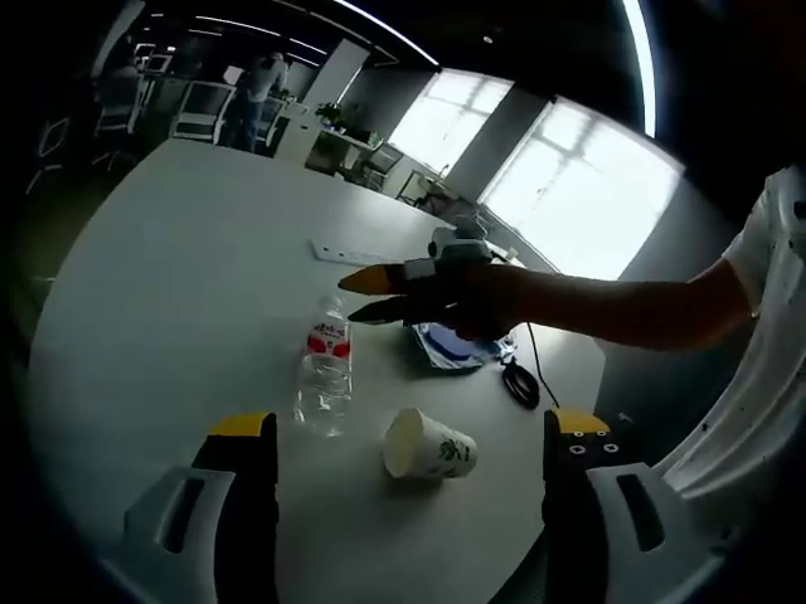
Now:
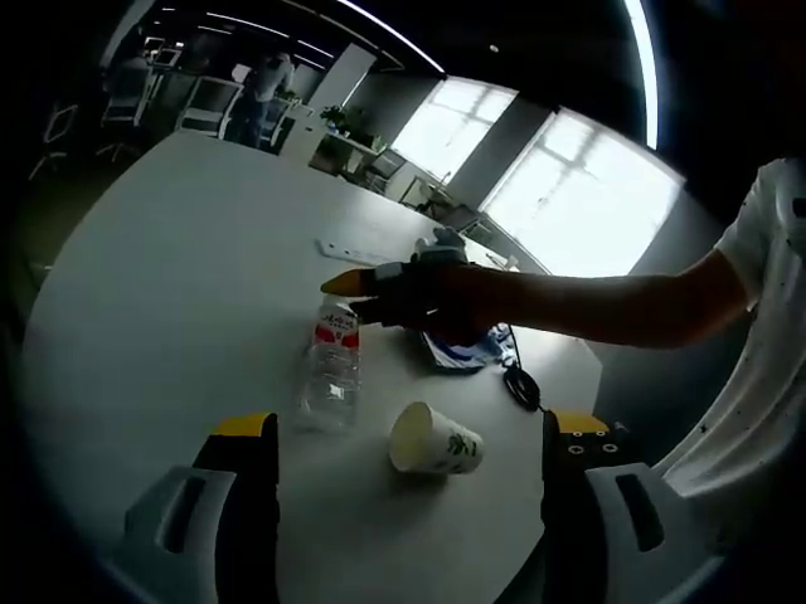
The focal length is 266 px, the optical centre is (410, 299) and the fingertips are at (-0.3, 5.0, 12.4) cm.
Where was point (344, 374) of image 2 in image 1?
[334, 384]
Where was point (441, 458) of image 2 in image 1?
[433, 465]
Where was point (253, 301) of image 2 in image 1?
[248, 311]
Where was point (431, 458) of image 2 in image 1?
[423, 464]
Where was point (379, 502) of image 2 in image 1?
[375, 505]
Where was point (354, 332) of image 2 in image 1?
[346, 341]
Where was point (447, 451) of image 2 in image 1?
[439, 457]
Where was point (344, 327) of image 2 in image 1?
[335, 336]
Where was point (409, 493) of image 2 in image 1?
[404, 496]
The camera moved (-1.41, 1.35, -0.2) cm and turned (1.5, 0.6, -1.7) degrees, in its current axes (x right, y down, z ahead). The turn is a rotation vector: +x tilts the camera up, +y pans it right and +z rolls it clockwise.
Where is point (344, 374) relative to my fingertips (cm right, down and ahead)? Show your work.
Same point in image 1: (334, 384)
Lens distortion: too large to triangulate
Depth: about 22.4 cm
Right of the camera: about -5.9 cm
Down from the camera: about 6.7 cm
From the fingertips = (right, down, depth) - fingertips = (-5.9, 6.7, 22.4) - (-0.3, 5.0, 12.4) = (-5.6, 1.7, 10.0) cm
Between the fingers? no
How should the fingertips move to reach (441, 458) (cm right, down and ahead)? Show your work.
Same point in image 1: (433, 465)
Lens distortion: too large to triangulate
Depth: about 20.8 cm
Right of the camera: about 2.8 cm
Down from the camera: about 14.5 cm
From the fingertips = (right, down, depth) - fingertips = (2.8, 14.5, 20.8) - (-0.3, 5.0, 12.4) = (3.1, 9.5, 8.4) cm
Between the fingers? no
